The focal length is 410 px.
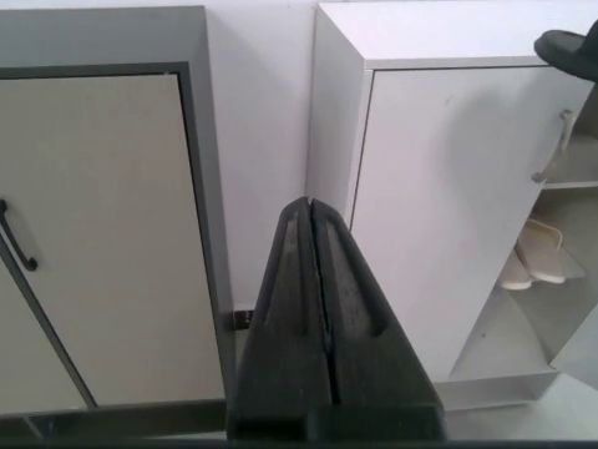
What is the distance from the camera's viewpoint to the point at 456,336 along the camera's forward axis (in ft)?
2.043

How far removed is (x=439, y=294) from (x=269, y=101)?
365 mm

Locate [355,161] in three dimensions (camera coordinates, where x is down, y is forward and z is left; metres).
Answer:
(-0.062, 0.404, -0.055)

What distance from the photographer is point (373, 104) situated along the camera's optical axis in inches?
14.52

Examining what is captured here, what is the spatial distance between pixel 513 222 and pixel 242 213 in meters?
0.426

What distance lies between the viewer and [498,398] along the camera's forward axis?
30.92 inches

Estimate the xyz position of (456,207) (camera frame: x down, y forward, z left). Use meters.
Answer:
(-0.018, 0.461, -0.174)

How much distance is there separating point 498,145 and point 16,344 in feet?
2.057

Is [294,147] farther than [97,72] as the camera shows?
Yes

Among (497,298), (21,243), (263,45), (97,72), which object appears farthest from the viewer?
(497,298)

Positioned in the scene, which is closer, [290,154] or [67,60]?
[67,60]

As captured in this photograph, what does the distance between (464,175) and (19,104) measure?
0.423 m

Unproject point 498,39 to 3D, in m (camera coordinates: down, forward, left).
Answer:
(-0.178, 0.401, -0.191)

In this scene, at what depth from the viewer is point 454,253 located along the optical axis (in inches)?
19.99

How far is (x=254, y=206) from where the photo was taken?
2.360ft

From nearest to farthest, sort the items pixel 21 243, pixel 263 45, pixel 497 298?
1. pixel 21 243
2. pixel 263 45
3. pixel 497 298

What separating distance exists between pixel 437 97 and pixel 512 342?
1.907 ft

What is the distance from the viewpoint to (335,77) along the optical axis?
44.6 centimetres

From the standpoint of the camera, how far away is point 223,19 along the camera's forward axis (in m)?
0.530

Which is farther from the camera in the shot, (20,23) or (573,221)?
(573,221)

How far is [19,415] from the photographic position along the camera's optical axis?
0.615 m

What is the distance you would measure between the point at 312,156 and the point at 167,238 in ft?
0.904

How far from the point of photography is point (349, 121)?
403 millimetres
